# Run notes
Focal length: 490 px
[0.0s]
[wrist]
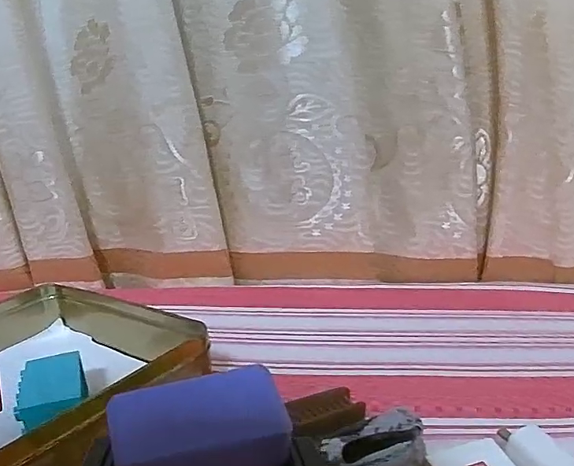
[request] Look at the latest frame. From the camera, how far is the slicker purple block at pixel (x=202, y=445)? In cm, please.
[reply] Looks like 9.0 centimetres.
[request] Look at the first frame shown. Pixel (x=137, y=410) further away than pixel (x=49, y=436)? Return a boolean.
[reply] false
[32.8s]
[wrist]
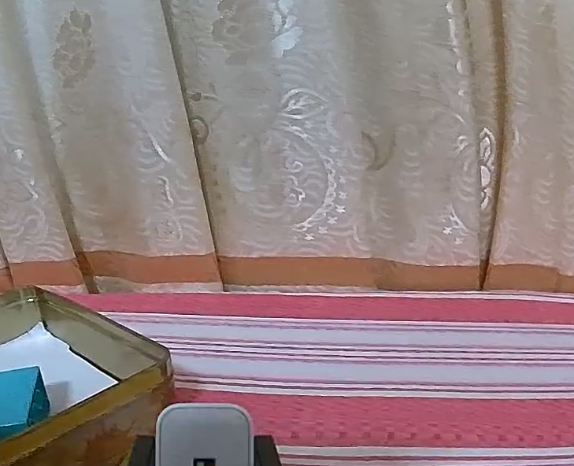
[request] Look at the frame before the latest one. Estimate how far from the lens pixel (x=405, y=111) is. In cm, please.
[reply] Depth: 46.7 centimetres.
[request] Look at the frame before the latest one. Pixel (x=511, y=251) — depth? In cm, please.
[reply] Maybe 48.8 centimetres.
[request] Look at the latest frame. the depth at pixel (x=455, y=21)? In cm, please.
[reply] It's about 38.8 centimetres away.
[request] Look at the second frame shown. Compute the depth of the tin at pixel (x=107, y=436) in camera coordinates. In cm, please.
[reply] It's 21.2 centimetres away.
